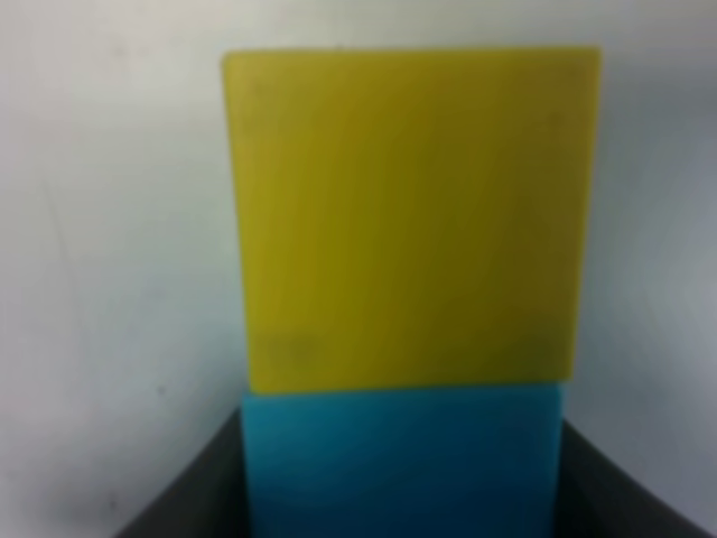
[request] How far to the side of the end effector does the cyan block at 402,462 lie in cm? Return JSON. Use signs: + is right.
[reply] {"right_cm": 0.3}
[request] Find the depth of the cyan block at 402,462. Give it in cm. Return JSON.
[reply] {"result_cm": 9.7}
